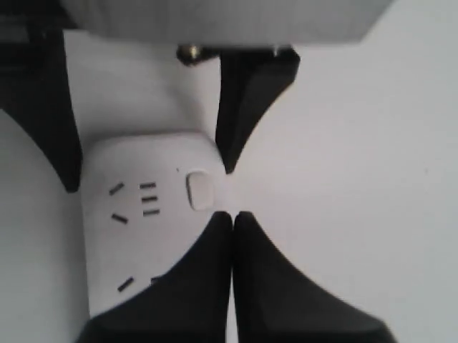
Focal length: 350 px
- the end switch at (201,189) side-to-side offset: left: 15 millimetres
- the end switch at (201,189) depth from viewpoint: 178 millimetres
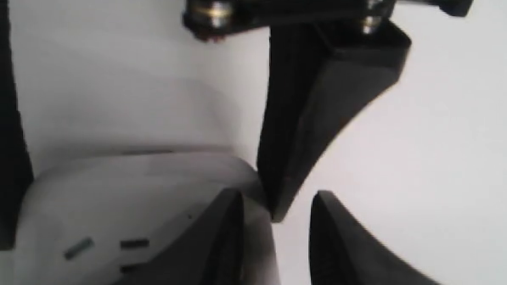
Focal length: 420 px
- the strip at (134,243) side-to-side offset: left: 35 millimetres
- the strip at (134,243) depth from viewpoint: 103 millimetres
